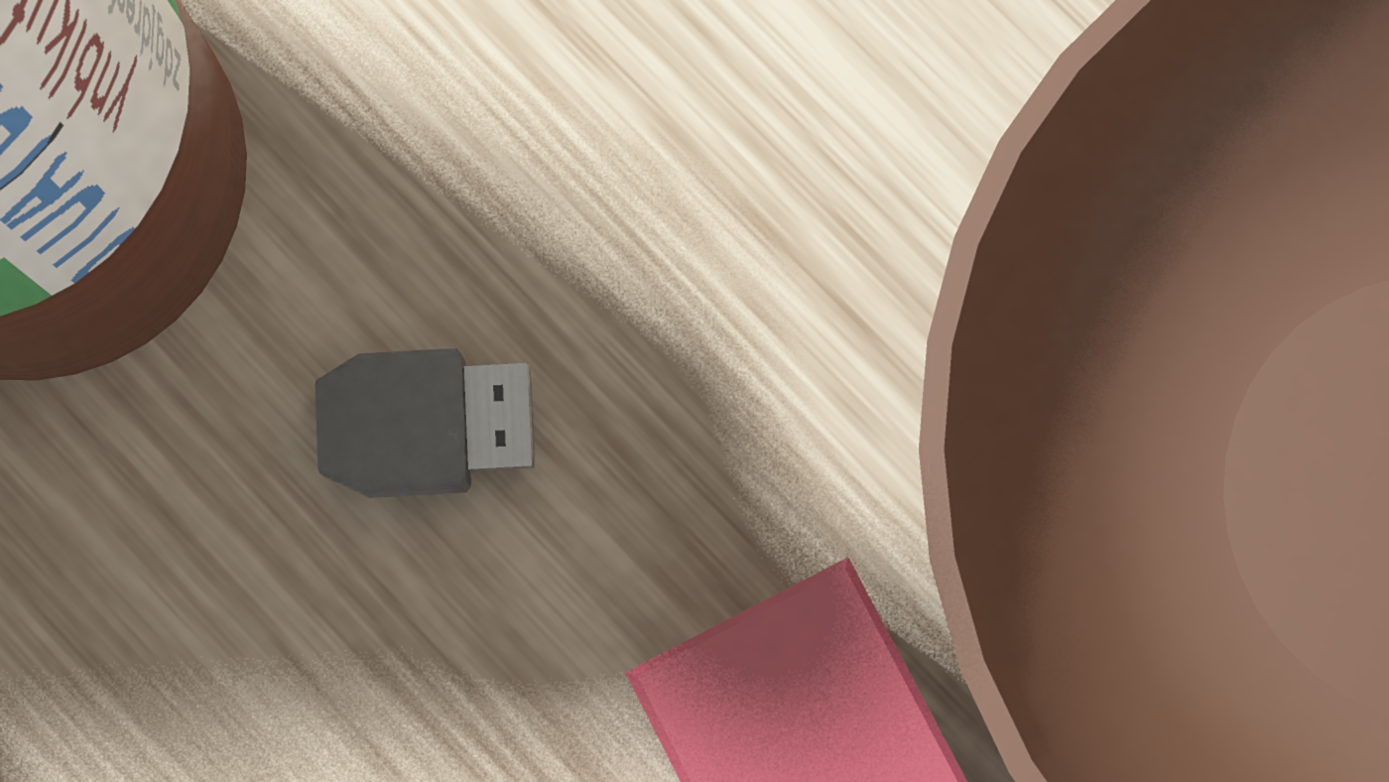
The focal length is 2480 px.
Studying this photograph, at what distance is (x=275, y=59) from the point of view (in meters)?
0.35

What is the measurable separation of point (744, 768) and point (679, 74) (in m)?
0.11

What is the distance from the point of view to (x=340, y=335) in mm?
342

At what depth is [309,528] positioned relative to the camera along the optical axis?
1.107 ft

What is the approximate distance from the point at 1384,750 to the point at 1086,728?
47 mm

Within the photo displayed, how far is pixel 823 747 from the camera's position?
0.954 ft

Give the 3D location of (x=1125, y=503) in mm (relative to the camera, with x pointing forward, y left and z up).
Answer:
(330, -57, -15)

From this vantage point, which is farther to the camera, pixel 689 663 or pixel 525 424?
pixel 525 424

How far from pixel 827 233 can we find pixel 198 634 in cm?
10.2

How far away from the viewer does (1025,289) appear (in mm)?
314

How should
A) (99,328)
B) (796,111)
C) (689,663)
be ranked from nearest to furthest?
(689,663) → (99,328) → (796,111)

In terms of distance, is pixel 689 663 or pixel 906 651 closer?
pixel 689 663

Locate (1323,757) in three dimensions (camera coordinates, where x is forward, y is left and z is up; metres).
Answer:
(0.327, -0.083, -0.048)

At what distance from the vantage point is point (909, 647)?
1.097 feet

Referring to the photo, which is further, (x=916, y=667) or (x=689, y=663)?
(x=916, y=667)

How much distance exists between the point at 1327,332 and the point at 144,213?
15.8cm

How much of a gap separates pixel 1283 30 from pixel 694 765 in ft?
0.40

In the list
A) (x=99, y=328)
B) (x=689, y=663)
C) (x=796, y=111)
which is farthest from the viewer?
(x=796, y=111)

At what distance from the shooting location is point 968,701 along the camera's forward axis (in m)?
0.33

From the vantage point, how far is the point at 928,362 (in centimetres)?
29.4

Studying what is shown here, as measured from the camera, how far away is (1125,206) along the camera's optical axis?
0.32 meters

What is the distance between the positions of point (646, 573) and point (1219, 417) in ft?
0.26

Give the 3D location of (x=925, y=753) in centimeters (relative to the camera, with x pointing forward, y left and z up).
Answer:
(29.1, -2.7, -4.3)
